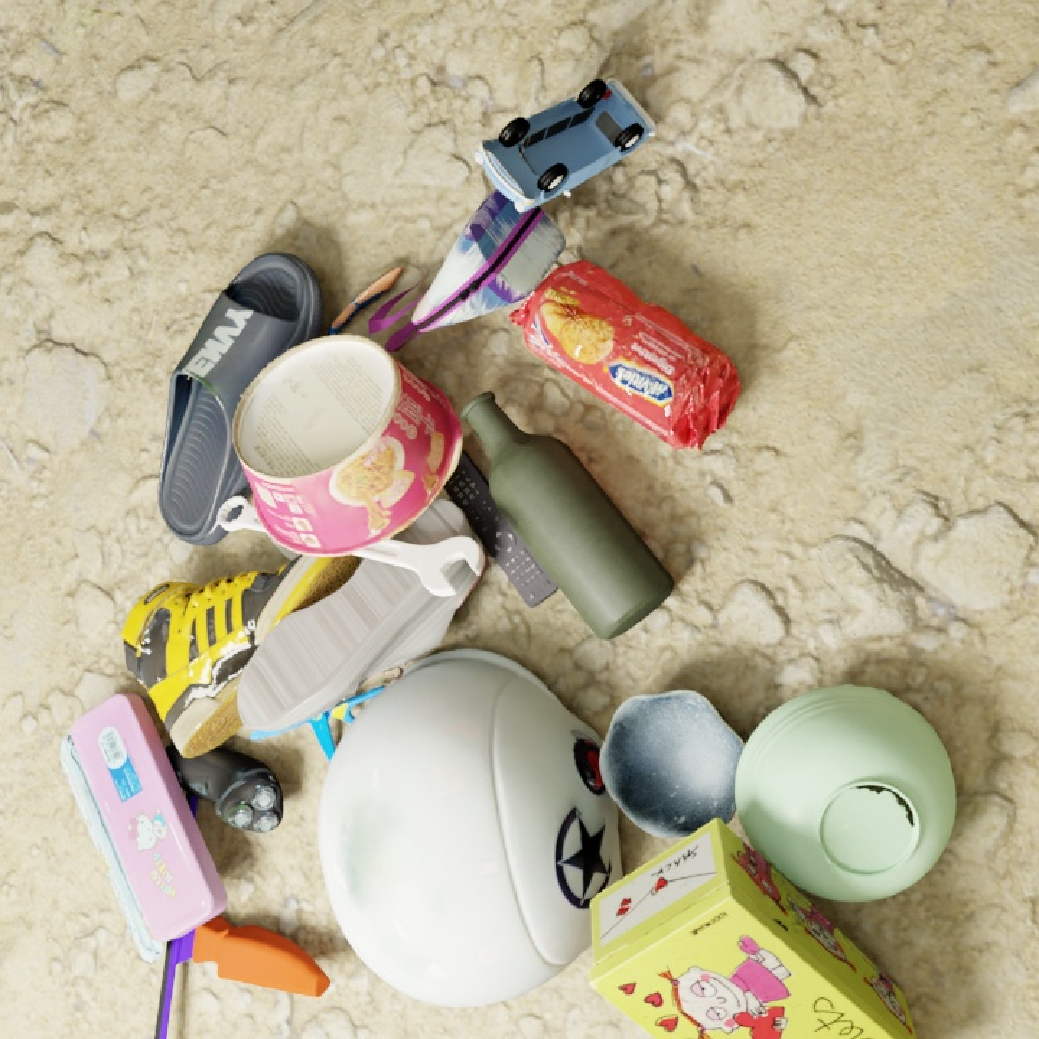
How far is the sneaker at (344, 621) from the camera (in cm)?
103.5
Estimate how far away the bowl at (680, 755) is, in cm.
96.9
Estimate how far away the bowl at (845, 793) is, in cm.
88.6
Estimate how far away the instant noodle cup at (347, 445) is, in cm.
101.8
